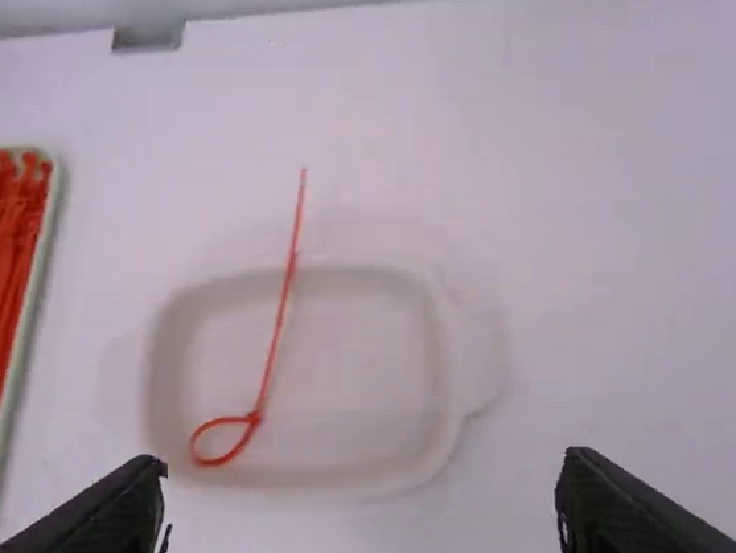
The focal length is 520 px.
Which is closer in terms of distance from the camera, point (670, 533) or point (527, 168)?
point (670, 533)

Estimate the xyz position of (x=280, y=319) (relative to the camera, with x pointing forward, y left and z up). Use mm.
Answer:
(353, 60, -29)

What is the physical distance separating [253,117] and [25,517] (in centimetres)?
32.6

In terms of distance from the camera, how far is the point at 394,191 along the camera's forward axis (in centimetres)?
38.4

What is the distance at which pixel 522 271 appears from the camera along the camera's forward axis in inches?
13.92

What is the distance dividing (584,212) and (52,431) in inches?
15.56

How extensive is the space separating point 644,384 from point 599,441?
0.152ft

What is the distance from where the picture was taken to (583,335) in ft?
1.097

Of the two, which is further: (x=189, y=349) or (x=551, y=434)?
(x=189, y=349)

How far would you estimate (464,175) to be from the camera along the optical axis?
38.4 cm

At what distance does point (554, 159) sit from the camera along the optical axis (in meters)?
0.382

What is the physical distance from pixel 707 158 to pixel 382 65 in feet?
0.829

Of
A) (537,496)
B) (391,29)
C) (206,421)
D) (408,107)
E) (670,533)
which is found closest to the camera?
(670,533)

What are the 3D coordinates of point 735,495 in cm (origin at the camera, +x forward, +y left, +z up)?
(29.4, -21.1, -12.6)

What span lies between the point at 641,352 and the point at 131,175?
392 millimetres

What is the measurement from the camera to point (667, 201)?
36.3cm

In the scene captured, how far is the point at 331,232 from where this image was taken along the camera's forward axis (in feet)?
1.237

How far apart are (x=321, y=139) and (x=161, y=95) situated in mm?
148

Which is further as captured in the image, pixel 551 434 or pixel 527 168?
pixel 527 168

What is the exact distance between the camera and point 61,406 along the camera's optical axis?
347 mm

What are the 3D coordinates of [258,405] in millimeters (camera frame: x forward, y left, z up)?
(334, 71, -84)

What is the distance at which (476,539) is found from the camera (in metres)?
0.297

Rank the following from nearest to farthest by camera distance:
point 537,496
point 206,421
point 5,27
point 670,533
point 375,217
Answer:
point 670,533 → point 537,496 → point 206,421 → point 375,217 → point 5,27
